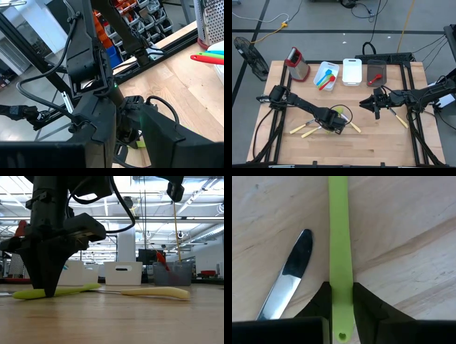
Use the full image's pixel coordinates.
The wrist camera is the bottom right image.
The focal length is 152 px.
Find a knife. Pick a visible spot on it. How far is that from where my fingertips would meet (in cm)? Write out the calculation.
Where the fingertips would meet: pixel (342, 287), depth ≈ 11.0 cm
Knife: pixel (286, 283), depth ≈ 7.6 cm
Forward = object depth − fingertip depth = 7.6 − 11.0 = -3.4 cm
Right of the fingertips ≈ -3.1 cm
Down from the fingertips ≈ -0.8 cm
Total distance = √(forward² + right² + down²) = √((-3.4)² + (-3.1)² + (-0.8)²) = 4.7 cm
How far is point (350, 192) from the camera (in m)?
0.064
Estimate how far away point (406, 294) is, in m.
0.087
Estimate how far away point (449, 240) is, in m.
0.078
